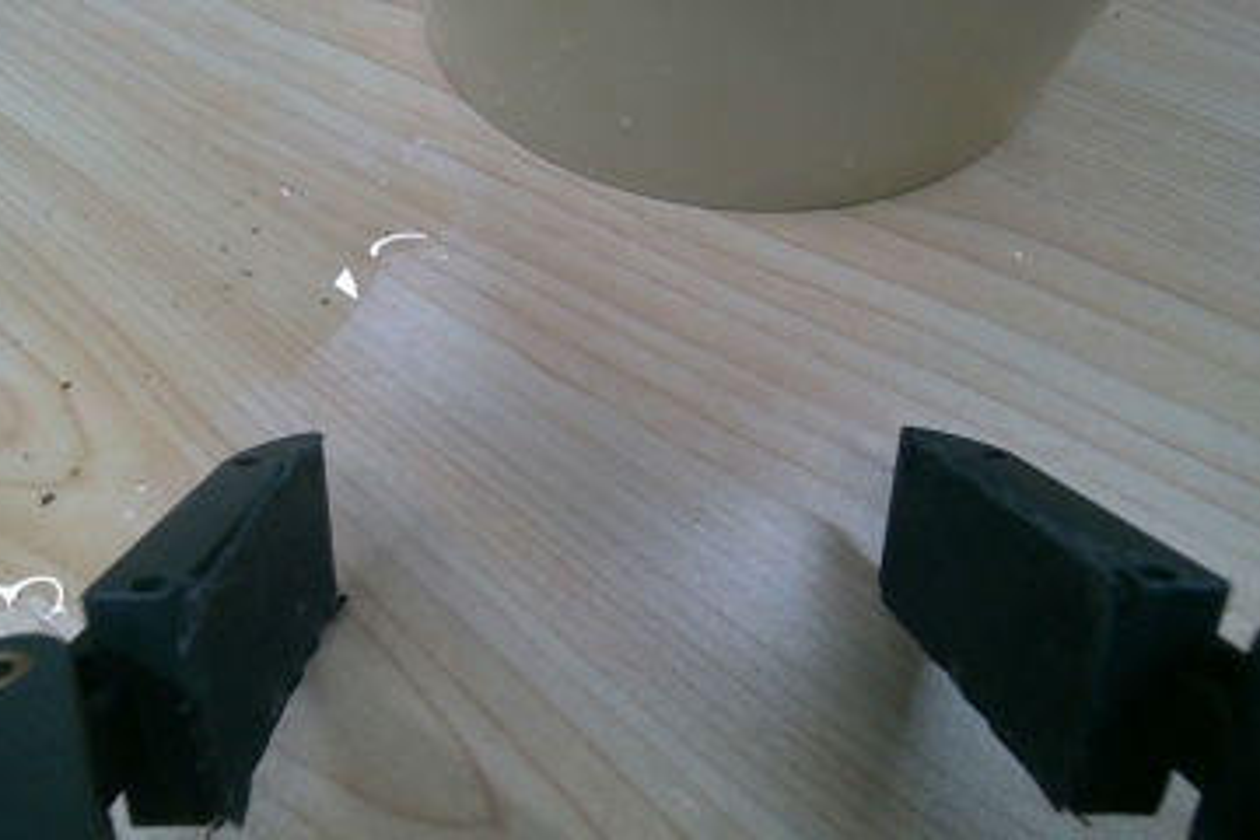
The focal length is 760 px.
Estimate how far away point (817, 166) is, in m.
0.128
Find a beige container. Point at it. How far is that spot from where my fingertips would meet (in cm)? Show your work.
Where the fingertips would meet: at (604, 464), depth ≈ 11.2 cm
Beige container: at (722, 103), depth ≈ 11.8 cm
Ahead = object depth − fingertip depth = 11.8 − 11.2 = 0.6 cm
Right of the fingertips ≈ 1.9 cm
Down from the fingertips ≈ -5.6 cm
Straight-line distance = √(ahead² + right² + down²) = √(0.6² + 1.9² + (-5.6)²) = 5.9 cm
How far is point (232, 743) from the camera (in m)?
0.064
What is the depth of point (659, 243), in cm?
13.4
